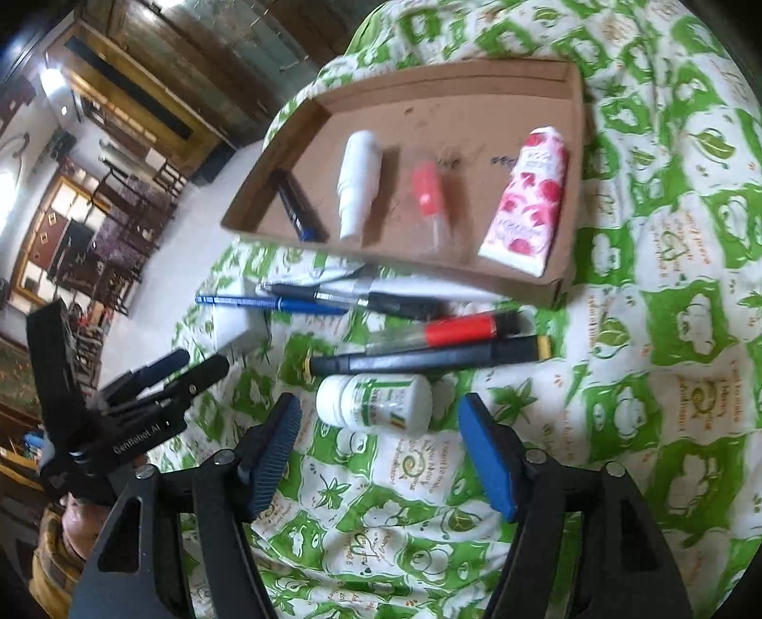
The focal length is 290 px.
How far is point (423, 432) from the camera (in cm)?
14.9
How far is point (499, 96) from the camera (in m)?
0.199
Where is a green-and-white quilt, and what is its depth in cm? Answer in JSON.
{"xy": [609, 394], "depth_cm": 10.7}
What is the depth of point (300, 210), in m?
0.251
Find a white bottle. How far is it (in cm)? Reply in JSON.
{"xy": [371, 403], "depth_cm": 14.6}
